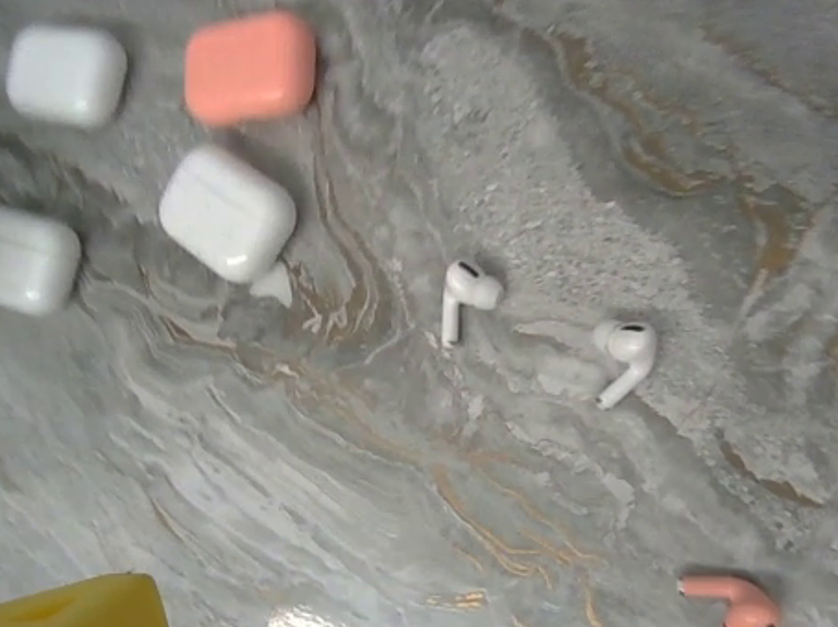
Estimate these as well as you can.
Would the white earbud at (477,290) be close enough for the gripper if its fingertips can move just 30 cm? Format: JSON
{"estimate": true}
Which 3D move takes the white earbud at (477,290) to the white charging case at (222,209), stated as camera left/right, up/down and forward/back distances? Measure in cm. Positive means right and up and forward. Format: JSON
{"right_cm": -10.4, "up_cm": 3.4, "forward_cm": 2.6}
